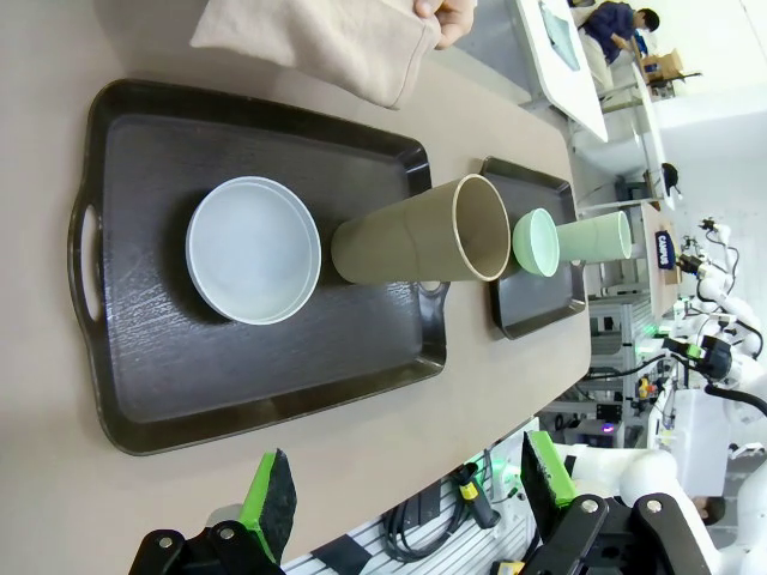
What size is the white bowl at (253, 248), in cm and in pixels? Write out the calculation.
True span ≈ 12.7 cm
Edge pixels: (252, 176), (252, 324)
Span in pixels = 324 − 176 = 148 px
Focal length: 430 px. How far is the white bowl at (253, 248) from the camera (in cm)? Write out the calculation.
Distance from the camera = focal length × true span ÷ span in pixels = 430 × 12.7 ÷ 148 = 36.9 cm
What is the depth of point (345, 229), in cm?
44.4
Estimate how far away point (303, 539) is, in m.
0.402
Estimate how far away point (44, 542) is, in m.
0.223
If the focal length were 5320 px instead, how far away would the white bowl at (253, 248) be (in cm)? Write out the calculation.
Distance from the camera = focal length × true span ÷ span in pixels = 5320 × 12.7 ÷ 148 = 456.5 cm
